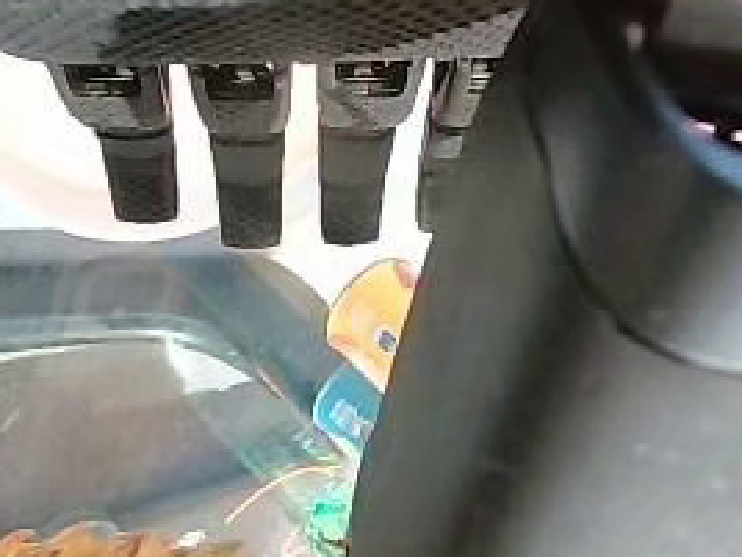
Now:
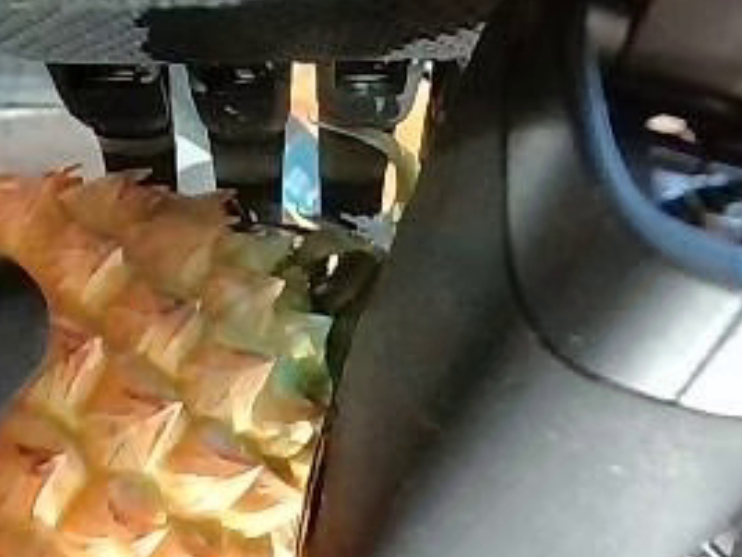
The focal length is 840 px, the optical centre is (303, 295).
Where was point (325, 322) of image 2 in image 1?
out of view
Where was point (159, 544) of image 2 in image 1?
out of view
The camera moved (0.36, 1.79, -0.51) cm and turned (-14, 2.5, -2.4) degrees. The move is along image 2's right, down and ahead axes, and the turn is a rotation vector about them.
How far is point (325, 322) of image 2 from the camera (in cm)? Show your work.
Same point in image 1: out of view, so can't triangulate
Depth by eye ≈ 13.0 cm
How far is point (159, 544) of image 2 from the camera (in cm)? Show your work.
Same point in image 1: out of view, so can't triangulate
Depth by eye ≈ 11.8 cm
